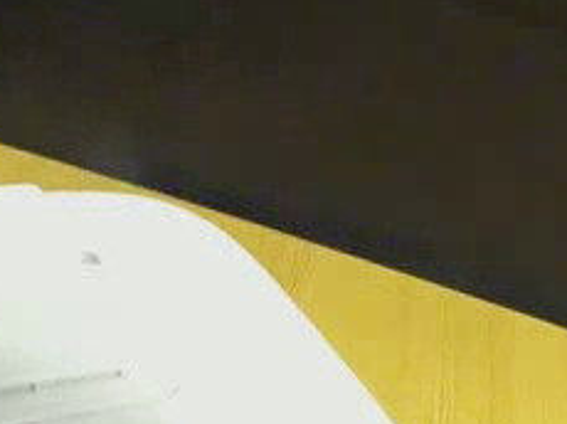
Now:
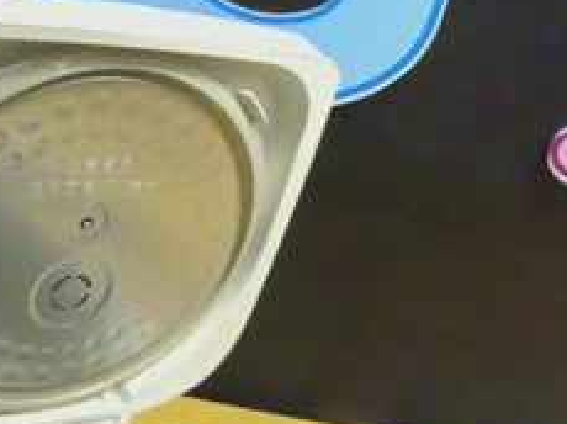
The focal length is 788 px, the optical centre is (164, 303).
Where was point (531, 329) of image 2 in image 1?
out of view
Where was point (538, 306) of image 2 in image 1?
out of view
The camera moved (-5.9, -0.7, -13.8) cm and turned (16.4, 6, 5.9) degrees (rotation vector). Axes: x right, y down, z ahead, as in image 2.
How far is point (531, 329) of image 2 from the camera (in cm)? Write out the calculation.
Same point in image 1: out of view, so can't triangulate
Depth: about 62.1 cm
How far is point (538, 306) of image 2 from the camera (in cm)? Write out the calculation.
Same point in image 1: out of view, so can't triangulate
Depth: about 60.8 cm
